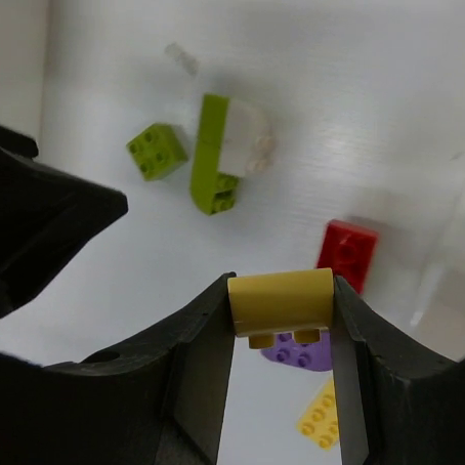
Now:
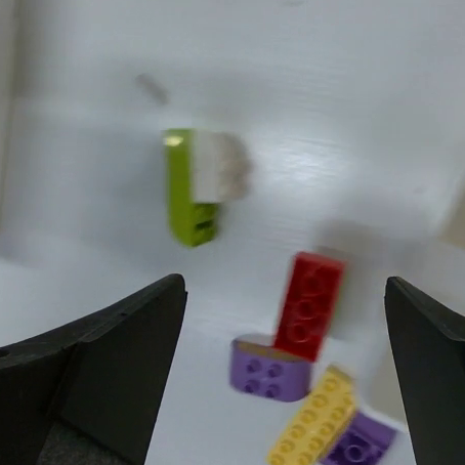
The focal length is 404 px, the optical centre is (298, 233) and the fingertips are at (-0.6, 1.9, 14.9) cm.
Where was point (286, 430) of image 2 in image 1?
[317, 399]
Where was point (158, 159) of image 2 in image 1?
[186, 131]
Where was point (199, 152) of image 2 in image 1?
[230, 122]
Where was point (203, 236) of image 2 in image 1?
[222, 204]
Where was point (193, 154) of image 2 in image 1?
[226, 123]
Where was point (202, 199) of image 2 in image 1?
[228, 171]
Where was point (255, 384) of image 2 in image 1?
[286, 353]
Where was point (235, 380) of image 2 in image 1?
[267, 350]
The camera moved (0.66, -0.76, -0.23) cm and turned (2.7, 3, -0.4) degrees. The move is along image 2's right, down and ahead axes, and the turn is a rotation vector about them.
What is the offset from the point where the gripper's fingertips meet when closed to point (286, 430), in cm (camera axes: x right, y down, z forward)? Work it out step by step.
Same point in image 1: (317, 399)
Lens distortion: small
Without the rotation = (317, 399) rotated by (-2.7, -3, 0.4) degrees = (295, 422)
Disparity in x = 295 − 286 = 9 px, too small to triangulate
Depth ≈ 30.4 cm
Right of the camera ≈ -1.0 cm
Down from the camera ≈ 15.0 cm
From the fingertips = (right, down, depth) − fingertips = (-1.0, 15.0, 30.4) − (-0.6, 1.9, 14.9) = (-0.4, 13.1, 15.5) cm
Would the fingertips close on that exact spot? no
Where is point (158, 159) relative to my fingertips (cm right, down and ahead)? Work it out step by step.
Same point in image 1: (186, 131)
Lens distortion: small, but the point shifts too little to triangulate reliably
Depth ≈ 30.1 cm
Right of the camera = (x − centre x) × depth / focal length = (158 − 298) × 30.1 / 404 = -10.4 cm
Down from the camera = (y − centre y) × depth / focal length = (159 − 233) × 30.1 / 404 = -5.5 cm
From the fingertips = (right, down, depth) − fingertips = (-10.4, -5.5, 30.1) − (-0.6, 1.9, 14.9) = (-9.8, -7.4, 15.2) cm
Would the fingertips close on that exact spot? no
